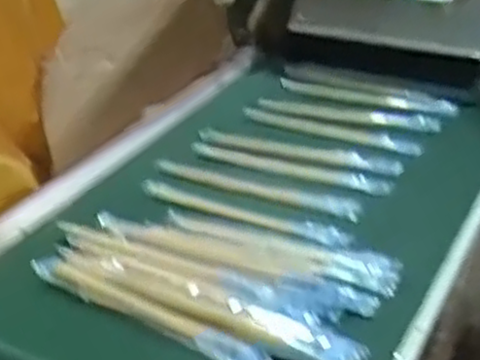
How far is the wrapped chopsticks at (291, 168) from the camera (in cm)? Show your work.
Endpoints: (192, 147), (391, 190)
Physical span ~ 22.2 cm
Span in pixels = sqrt((391 - 192)**2 + (190 - 147)**2) = 204 px
Focal length ~ 730 px
Distance from the camera = focal length * physical span / span in pixels = 730 * 22.2 / 204 = 79.4 cm
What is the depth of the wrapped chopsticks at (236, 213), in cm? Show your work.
Endpoints: (144, 188), (352, 242)
Physical span ~ 21.4 cm
Span in pixels = sqrt((352 - 144)**2 + (242 - 188)**2) = 215 px
Distance from the camera = focal length * physical span / span in pixels = 730 * 21.4 / 215 = 72.7 cm
